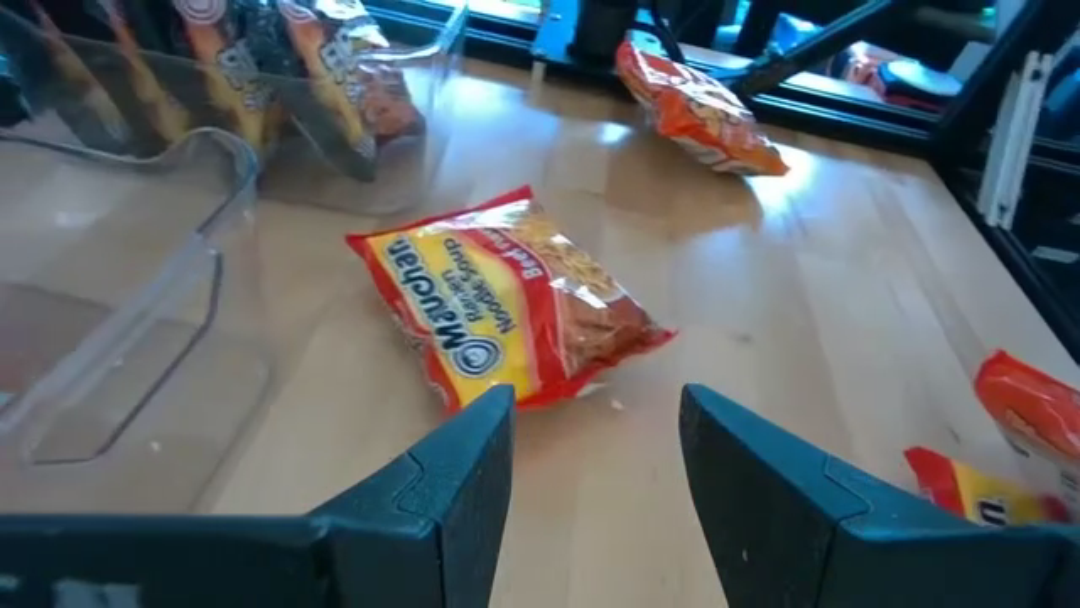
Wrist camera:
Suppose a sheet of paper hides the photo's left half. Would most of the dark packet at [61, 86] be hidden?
Yes.
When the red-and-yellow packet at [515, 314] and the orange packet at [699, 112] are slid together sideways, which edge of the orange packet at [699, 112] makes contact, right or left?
Left.
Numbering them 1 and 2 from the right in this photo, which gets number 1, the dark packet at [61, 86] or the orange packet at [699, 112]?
The orange packet.
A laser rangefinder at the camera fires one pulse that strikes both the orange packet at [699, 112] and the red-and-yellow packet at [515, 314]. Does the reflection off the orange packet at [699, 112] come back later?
Yes.
